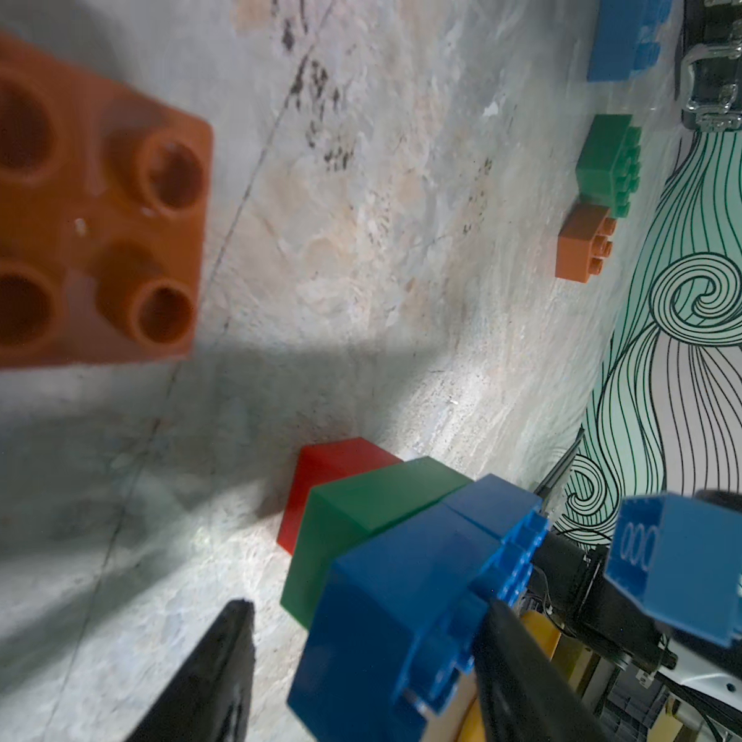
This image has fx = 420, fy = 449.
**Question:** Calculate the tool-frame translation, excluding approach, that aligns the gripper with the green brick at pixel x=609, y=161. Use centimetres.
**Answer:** right: 14.3, up: 8.5

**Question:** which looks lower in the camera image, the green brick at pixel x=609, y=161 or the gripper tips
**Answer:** the gripper tips

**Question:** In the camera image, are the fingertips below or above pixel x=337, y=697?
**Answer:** above

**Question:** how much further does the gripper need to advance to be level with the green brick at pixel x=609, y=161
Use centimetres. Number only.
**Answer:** 20.2

